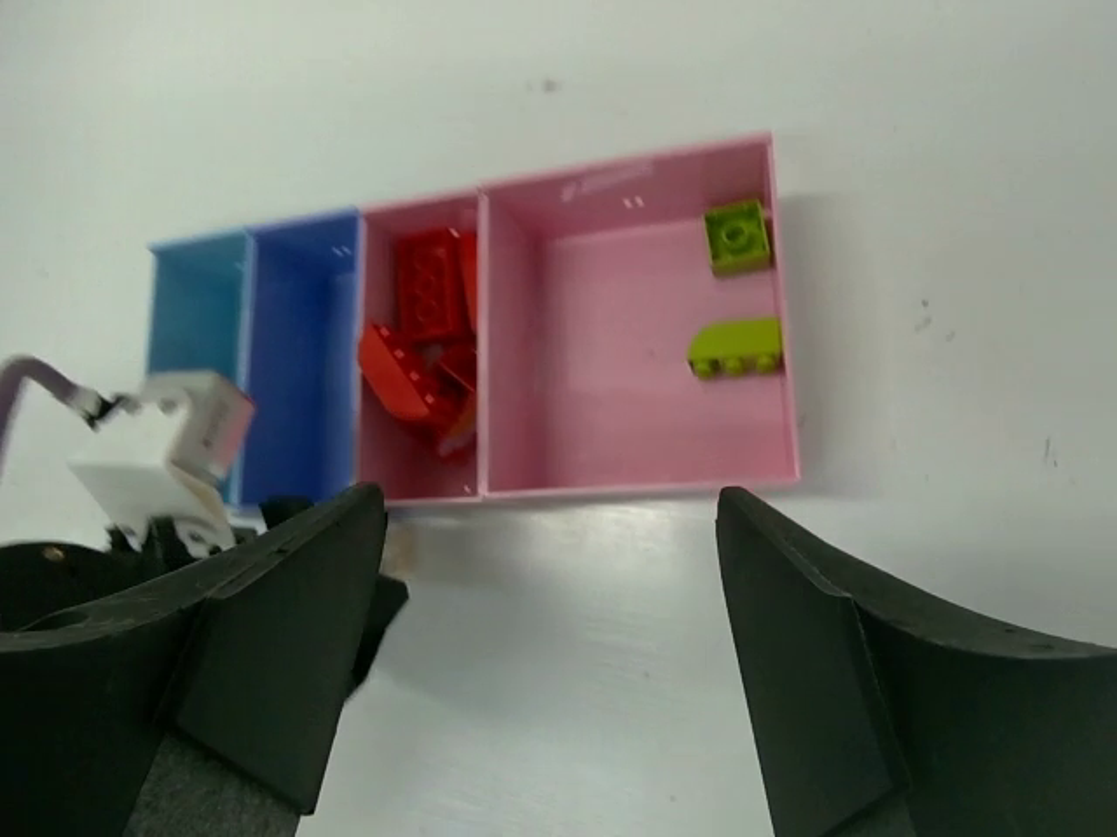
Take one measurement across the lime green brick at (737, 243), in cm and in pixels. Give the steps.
Actual size ≈ 3.7 cm
Opposite edges: (730, 204), (743, 270)
Size in pixels = √((743 − 730)² + (270 − 204)²) = 67 px
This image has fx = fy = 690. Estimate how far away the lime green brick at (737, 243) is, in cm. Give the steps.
Distance from the camera = focal length × actual size ÷ size in pixels = 690 × 3.7 ÷ 67 = 38.1 cm
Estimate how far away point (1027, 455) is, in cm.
33.5
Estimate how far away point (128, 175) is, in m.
0.538
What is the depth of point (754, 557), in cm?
11.8
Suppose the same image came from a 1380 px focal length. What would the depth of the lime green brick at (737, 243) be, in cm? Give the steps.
Distance from the camera = focal length × actual size ÷ size in pixels = 1380 × 3.7 ÷ 67 = 76.2 cm
